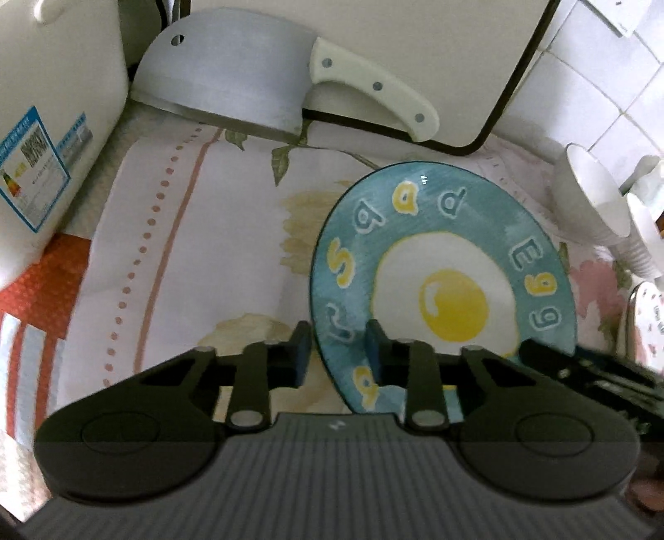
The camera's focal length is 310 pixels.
Question: How far is the point at (532, 79) from where the picture was taken?
Answer: 9.4 inches.

Question: Depth to the point at (116, 134), please.
Answer: 8.0 inches.

Question: Is the point at (552, 401) nearer to the camera than the point at (479, 160), or the other way round?
Answer: The point at (552, 401).

Question: How far off is the point at (430, 174) from whoever took this picture?
Answer: 8.6 inches.

